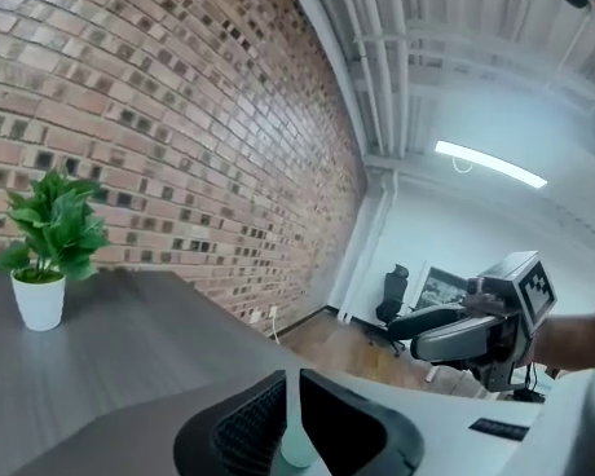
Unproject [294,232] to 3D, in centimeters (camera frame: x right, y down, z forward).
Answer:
(-2.5, -4.6, 151.5)

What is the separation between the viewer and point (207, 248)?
84.3 centimetres

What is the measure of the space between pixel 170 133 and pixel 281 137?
25.17 inches

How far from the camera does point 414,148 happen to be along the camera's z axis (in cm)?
256.6

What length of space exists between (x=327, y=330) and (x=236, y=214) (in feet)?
7.04

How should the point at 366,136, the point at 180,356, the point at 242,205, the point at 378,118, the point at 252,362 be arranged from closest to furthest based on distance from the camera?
1. the point at 180,356
2. the point at 252,362
3. the point at 242,205
4. the point at 378,118
5. the point at 366,136

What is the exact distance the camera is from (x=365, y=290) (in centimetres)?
295.7

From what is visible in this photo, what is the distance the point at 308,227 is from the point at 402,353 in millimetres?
2401

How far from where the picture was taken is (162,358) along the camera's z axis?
261 mm

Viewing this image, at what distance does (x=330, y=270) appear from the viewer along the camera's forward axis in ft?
9.10

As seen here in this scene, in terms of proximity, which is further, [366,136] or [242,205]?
[366,136]

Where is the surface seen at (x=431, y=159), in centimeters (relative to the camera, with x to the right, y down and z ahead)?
(173.5, -107.8, 225.4)

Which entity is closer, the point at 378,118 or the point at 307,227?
the point at 307,227

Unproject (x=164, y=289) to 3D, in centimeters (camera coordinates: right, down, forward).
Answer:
(-41.8, 14.9, 52.8)

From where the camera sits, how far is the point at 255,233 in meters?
1.11

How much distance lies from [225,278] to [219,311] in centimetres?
49.0

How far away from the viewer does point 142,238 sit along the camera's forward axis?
576 mm

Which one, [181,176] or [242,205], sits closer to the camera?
[181,176]

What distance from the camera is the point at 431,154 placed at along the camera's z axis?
2.44 m

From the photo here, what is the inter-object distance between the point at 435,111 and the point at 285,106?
6.254ft

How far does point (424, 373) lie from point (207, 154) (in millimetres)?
3155

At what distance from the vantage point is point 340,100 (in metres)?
1.55

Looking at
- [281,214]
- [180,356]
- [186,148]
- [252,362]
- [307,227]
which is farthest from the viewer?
[307,227]
